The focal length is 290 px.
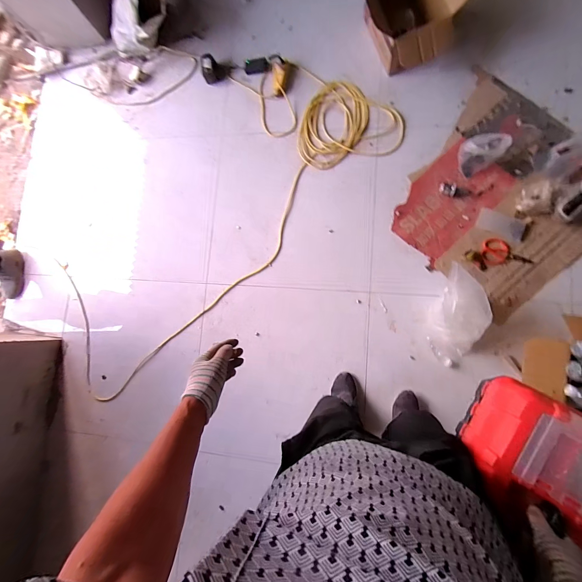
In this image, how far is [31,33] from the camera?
5.155 ft

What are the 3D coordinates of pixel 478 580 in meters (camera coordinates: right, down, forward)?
(0.152, 0.235, 0.235)

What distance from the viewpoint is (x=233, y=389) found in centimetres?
124.9

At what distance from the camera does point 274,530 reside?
0.792 ft

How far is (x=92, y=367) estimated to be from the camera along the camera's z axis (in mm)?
1416

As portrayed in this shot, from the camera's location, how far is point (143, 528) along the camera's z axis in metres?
0.319

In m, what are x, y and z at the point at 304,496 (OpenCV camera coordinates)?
(0.016, 0.237, 0.334)

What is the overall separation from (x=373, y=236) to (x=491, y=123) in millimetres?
703

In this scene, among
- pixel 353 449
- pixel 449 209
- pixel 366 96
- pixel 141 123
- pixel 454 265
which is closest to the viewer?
pixel 353 449

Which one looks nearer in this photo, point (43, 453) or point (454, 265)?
point (454, 265)

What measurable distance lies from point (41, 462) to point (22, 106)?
2.047 meters

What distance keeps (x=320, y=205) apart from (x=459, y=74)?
0.789 meters

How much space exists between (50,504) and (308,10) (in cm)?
256.8

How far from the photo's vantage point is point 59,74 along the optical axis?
1609mm

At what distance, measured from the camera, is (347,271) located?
1.317 meters

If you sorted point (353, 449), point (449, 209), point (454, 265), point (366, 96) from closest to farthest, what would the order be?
point (353, 449) < point (454, 265) < point (449, 209) < point (366, 96)

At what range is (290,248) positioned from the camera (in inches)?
53.81

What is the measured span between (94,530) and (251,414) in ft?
3.258

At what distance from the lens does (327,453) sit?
44.7 centimetres

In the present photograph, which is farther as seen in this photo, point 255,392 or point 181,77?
point 181,77

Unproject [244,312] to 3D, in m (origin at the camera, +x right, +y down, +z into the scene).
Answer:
(-0.219, 0.102, 1.355)

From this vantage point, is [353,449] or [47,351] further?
[47,351]

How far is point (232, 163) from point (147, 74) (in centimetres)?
70.8
